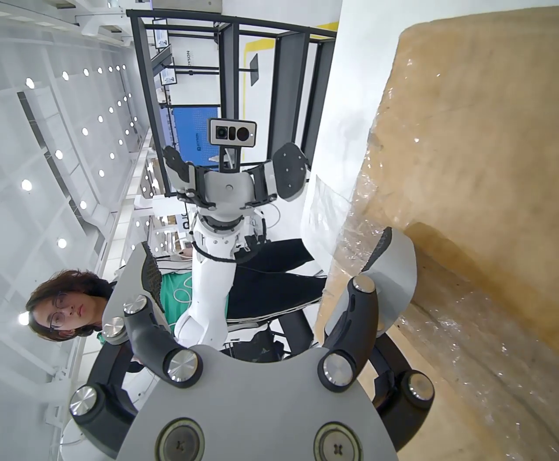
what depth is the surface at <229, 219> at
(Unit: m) 0.284 m.
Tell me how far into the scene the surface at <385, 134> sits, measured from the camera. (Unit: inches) 3.8 in.
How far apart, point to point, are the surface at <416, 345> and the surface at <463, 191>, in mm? 78 mm.
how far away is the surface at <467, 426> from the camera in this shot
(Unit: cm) 7.7 cm.
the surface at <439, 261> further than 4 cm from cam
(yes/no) Yes.
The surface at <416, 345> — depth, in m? 0.099 m.
